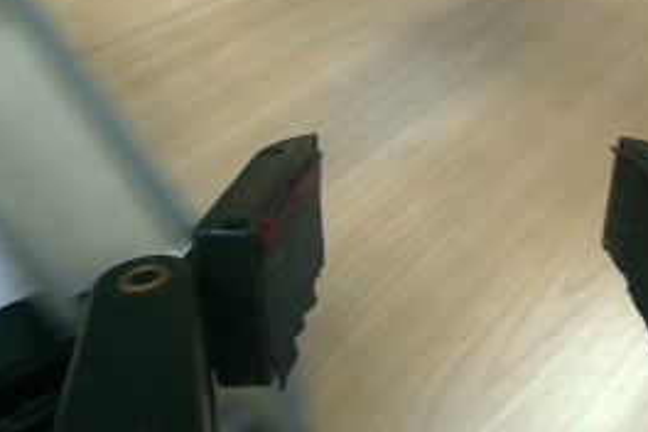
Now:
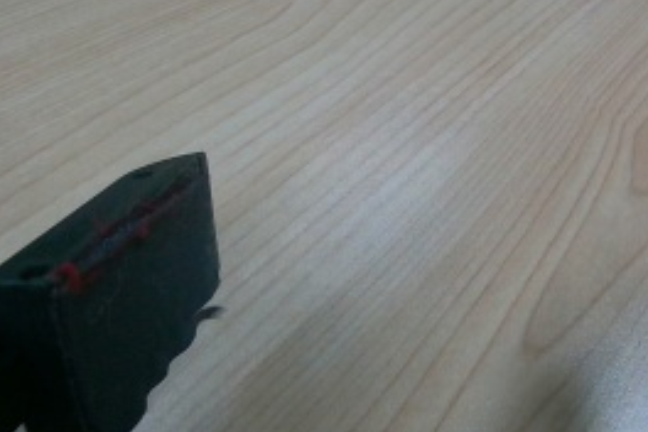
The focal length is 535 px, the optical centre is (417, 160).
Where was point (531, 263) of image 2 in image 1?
[573, 243]
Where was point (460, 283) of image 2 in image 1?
[534, 250]
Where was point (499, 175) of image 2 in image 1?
[561, 186]
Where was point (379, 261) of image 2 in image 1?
[491, 233]
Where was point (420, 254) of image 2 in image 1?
[514, 231]
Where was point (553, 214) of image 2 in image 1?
[589, 215]
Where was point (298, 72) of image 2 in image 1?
[440, 98]
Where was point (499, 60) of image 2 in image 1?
[568, 99]
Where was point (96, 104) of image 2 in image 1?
[321, 113]
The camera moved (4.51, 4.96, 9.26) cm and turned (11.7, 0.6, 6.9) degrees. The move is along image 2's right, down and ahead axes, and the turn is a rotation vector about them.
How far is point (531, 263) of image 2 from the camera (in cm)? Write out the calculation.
Same point in image 1: (573, 243)
Lens distortion: small
Corrected for the turn = (573, 243) rotated by (-11.7, -0.6, -6.9) degrees = (591, 339)
Parallax in y = 339 - 263 = 76 px
Pixels from centre = 339 - 160 = 179 px
Depth = (focal length * move down - pixels from centre * move ahead) / parallax = (535 * 4.96 - 179 * 9.26) / 76 = (2653.6 - 1657.54) / 76 = 996.06 / 76 = 13.1 cm
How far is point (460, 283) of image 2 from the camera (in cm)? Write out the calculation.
Same point in image 1: (534, 250)
Lens distortion: small
Corrected for the turn = (534, 250) rotated by (-11.7, -0.6, -6.9) degrees = (552, 352)
Parallax in x = 552 - 460 = 92 px
Pixels from centre = 552 - 417 = 135 px
Depth = (focal length * move right - pixels from centre * move ahead) / parallax = (535 * 4.51 - 135 * 9.26) / 92 = (2412.85 - 1250.1) / 92 = 1162.75 / 92 = 12.6 cm
